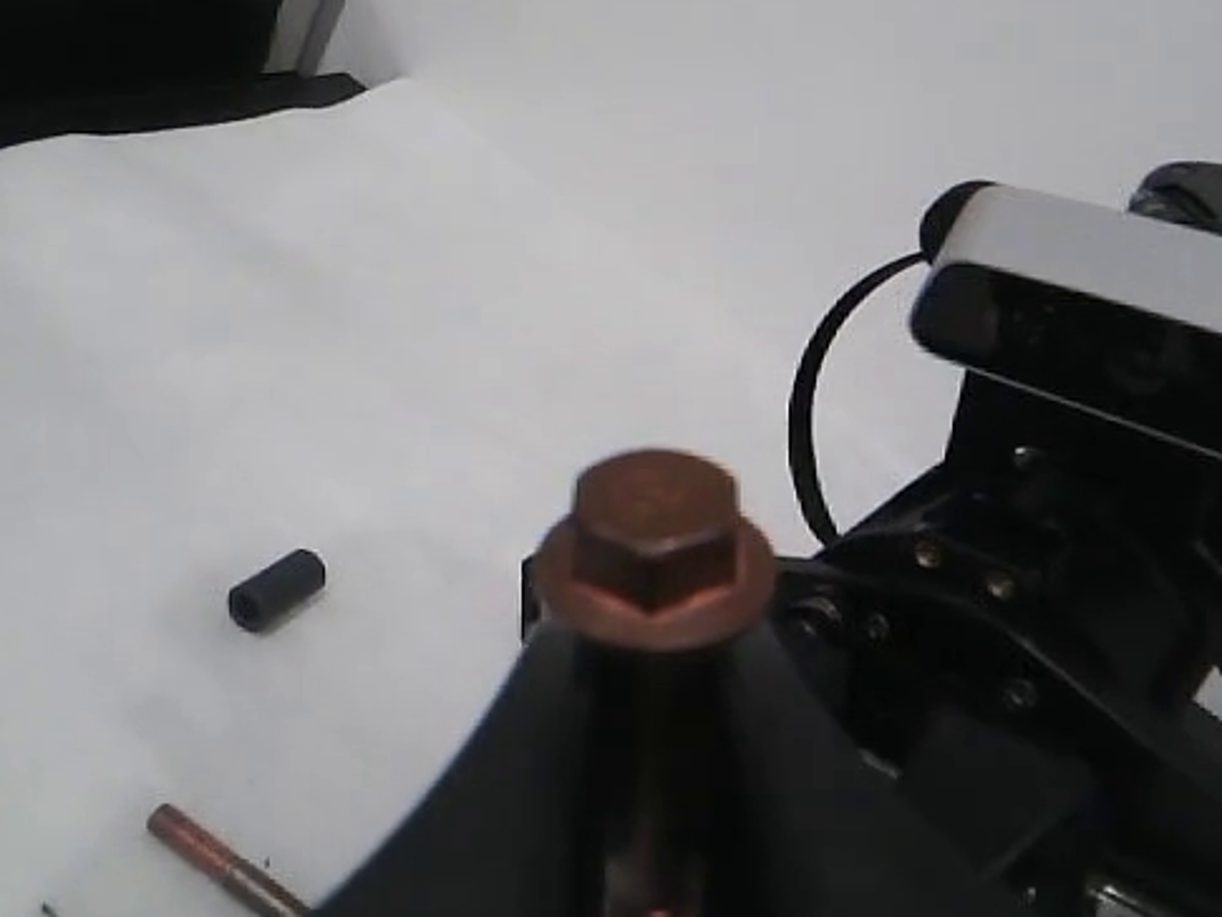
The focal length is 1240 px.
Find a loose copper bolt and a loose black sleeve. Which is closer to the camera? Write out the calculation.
Loose copper bolt: at (225, 865), depth ~ 35.7 cm
Loose black sleeve: at (275, 590), depth ~ 43.9 cm
Compare the depths: 35.7 < 43.9
Answer: loose copper bolt
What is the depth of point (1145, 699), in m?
0.192
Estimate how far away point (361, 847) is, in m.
0.391
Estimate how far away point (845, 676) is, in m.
0.205
